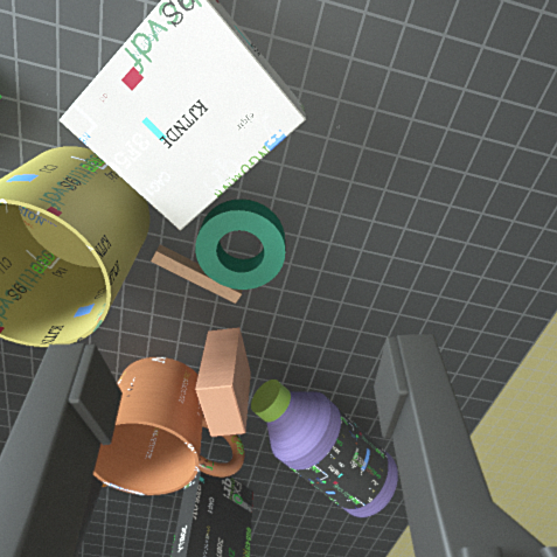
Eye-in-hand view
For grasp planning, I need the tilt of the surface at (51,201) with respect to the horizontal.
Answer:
89°
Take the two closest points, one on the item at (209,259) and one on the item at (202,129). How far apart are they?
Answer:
1.0 centimetres
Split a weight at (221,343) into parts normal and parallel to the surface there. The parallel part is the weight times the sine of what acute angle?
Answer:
90°
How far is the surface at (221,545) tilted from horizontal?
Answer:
90°
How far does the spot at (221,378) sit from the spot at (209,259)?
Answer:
8.2 centimetres
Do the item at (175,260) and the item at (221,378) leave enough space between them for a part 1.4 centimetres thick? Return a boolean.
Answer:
True
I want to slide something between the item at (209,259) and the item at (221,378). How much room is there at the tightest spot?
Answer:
4.8 centimetres
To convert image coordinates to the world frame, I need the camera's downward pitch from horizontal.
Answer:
58°
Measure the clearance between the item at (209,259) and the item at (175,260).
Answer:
0.4 centimetres
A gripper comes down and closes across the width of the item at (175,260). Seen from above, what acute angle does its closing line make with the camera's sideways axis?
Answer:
59°
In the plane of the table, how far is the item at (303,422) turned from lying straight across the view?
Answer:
50°
